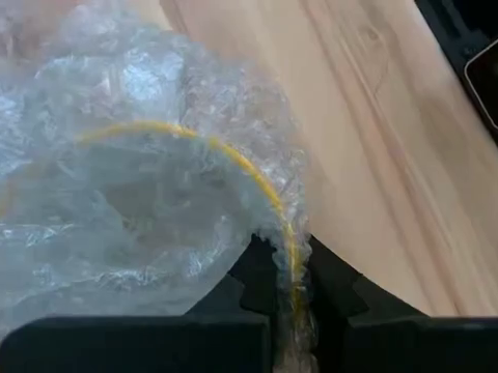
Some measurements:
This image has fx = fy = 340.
In the end effector's own frame, reaching the bubble wrap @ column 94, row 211 takes a move of 8 cm left, 0 cm up and 3 cm forward.
